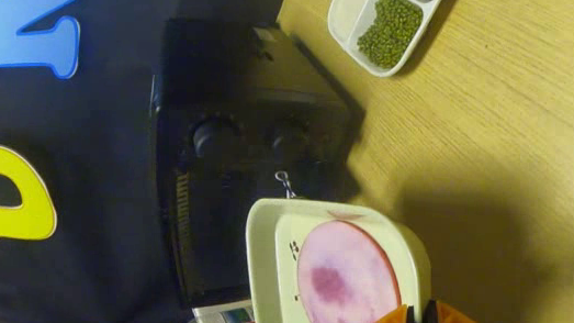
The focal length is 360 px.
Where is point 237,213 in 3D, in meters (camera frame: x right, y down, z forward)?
(-0.058, 0.065, 0.393)

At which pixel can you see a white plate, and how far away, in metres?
[272,275], 0.245 metres

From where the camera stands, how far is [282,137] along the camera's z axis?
0.300 meters

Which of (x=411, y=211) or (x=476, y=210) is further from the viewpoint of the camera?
(x=411, y=211)

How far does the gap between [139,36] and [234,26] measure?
0.566 ft

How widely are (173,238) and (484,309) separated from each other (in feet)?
1.034

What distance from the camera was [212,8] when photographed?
49.1 cm

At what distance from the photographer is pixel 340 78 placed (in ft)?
1.206

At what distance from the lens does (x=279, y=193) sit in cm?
36.2

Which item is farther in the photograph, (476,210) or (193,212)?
(193,212)

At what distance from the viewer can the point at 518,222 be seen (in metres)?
0.177

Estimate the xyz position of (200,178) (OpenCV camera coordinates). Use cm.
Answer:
(-8.2, 1.7, 32.1)

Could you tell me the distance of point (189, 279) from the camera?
1.473 feet

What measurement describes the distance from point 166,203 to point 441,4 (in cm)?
30.9

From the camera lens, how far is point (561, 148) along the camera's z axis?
0.147m

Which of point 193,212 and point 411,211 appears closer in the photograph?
point 411,211

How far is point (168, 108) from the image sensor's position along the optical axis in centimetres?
25.2

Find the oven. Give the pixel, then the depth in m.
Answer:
(239, 133), 0.291 m

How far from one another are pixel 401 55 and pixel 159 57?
0.230 meters
